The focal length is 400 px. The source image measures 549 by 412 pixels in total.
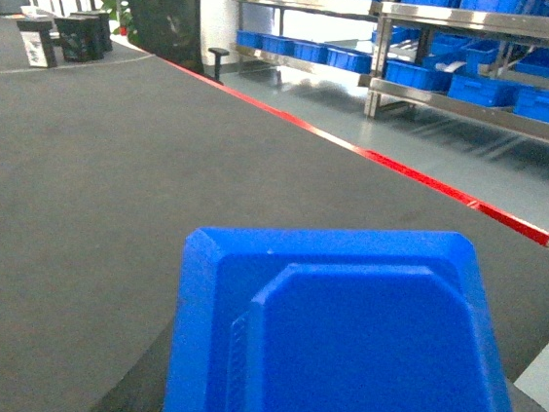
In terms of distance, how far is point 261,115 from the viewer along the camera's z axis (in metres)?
0.90

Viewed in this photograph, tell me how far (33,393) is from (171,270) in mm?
164

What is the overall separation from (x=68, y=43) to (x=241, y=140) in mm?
892

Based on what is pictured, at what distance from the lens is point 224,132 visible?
79.4 cm

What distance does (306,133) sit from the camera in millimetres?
810

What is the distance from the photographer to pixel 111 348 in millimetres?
334

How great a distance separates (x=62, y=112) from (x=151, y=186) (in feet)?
1.44

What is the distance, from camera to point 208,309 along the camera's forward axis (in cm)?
6.8

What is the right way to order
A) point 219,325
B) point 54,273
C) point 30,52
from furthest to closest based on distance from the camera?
point 30,52 → point 54,273 → point 219,325

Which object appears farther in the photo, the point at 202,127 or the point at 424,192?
the point at 202,127

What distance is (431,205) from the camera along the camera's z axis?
0.57 meters

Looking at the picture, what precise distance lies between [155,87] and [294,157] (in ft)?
1.86

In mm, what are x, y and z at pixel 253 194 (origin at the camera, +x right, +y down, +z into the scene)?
(-31, -17, 578)

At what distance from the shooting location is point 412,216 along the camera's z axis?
541 mm

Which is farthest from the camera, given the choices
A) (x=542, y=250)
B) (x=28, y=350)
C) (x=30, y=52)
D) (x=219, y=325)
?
(x=30, y=52)

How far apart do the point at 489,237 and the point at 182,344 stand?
52.5 cm

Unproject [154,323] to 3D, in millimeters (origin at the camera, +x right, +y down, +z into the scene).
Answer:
(-110, 108, 359)

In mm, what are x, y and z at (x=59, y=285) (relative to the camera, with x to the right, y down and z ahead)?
(-217, 81, 396)

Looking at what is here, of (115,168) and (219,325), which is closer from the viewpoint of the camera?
(219,325)

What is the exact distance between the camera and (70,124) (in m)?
0.81

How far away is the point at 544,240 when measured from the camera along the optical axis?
20.76 inches

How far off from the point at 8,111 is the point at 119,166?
41.9cm

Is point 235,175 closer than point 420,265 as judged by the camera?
No
